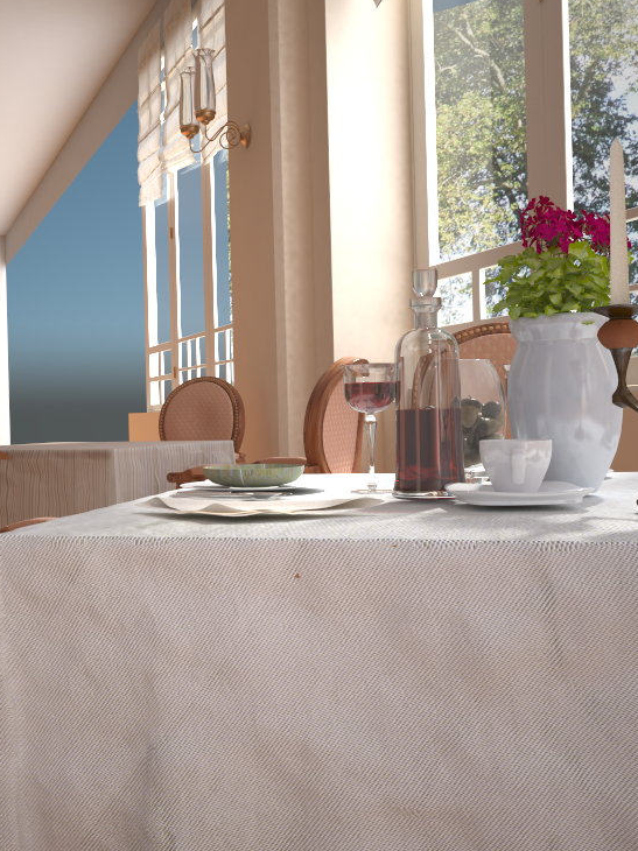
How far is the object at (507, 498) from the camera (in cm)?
92.6
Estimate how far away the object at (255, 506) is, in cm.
89.1
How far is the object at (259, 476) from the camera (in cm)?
119.4
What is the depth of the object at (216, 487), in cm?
119.4
